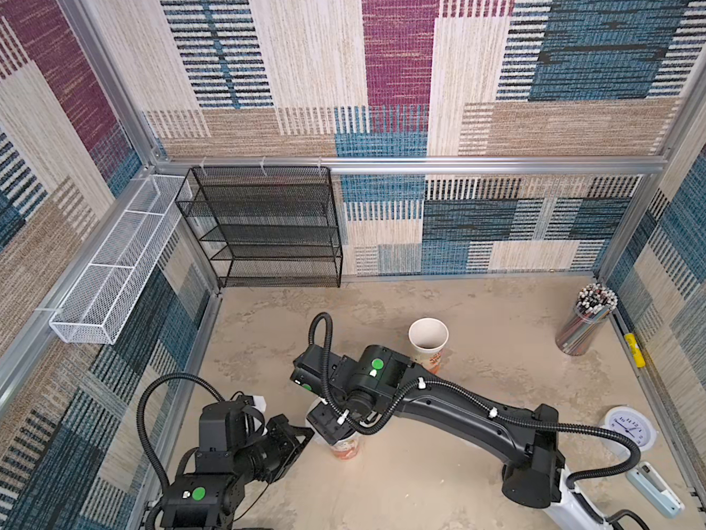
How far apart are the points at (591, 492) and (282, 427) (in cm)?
65.1
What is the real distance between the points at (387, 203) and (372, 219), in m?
0.064
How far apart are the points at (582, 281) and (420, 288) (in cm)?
49.9
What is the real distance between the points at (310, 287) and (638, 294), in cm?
92.5
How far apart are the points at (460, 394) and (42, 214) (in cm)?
72.9
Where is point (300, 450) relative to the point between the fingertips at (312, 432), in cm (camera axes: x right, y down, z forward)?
-0.4, 0.7, -7.9
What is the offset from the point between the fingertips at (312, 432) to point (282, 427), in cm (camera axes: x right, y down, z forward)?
-3.1, -3.5, -9.5
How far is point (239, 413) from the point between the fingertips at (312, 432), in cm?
19.8
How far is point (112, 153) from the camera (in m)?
0.835
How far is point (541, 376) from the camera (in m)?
1.015
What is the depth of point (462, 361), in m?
1.045
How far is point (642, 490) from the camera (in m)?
0.827
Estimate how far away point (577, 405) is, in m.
0.963
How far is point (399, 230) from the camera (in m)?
1.149
